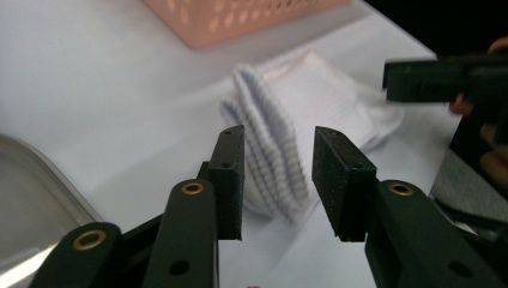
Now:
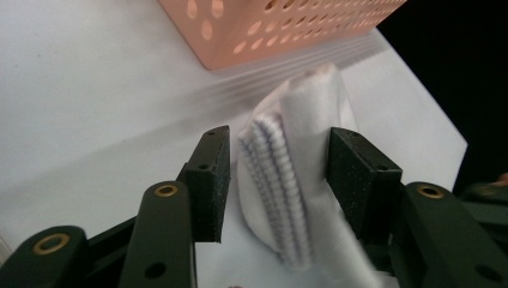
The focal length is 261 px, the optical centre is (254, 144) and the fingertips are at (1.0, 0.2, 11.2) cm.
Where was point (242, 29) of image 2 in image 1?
[209, 7]
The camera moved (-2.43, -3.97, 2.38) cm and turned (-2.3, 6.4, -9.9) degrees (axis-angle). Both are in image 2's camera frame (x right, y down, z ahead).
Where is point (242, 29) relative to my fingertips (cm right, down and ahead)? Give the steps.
In image 1: (209, 7)
Lens distortion: small
Corrected for the turn = (209, 7) rotated by (2.3, -6.4, 9.9) degrees = (204, -18)
Shift in y = -18 − 29 = -47 px
Pixels from centre = -18 − 144 = -162 px
Depth = (focal length × move down − pixels from centre × move ahead) / shift = (261 × (-3.97) − (-162) × 2.38) / (-47) = (-1036.17 − (-385.56)) / (-47) = -650.61 / (-47) = 13.8 cm
Right of the camera = (x − centre x) × depth / focal length = (242 − 254) × 13.8 / 261 = -0.6 cm
Down from the camera = (y − centre y) × depth / focal length = (29 − 144) × 13.8 / 261 = -6.1 cm
From the fingertips = (right, down, depth) − fingertips = (-0.6, -6.1, 13.8) − (1.0, 0.2, 11.2) = (-1.6, -6.3, 2.6) cm
Would closing now pinch that exact spot? no
